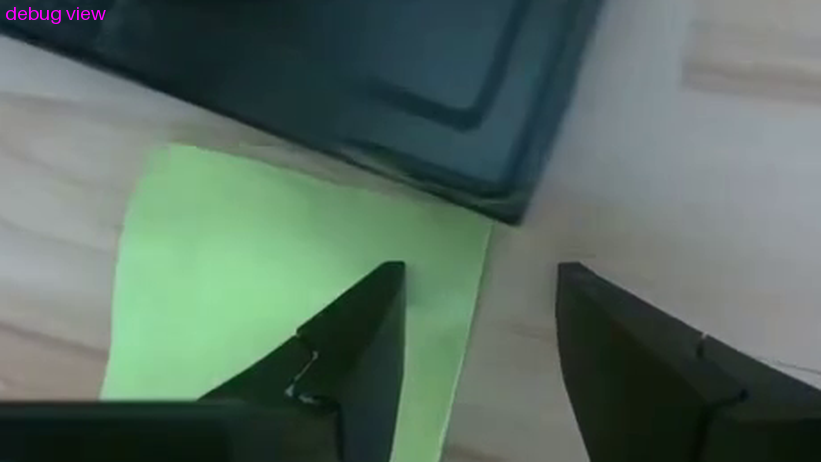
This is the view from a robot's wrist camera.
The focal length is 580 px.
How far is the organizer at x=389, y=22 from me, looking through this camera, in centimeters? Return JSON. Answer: {"estimate_cm": 10.3}
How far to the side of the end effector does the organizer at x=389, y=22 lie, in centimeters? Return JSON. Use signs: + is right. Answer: {"right_cm": -1.7}
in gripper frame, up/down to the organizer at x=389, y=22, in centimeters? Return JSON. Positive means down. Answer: {"down_cm": -4.6}
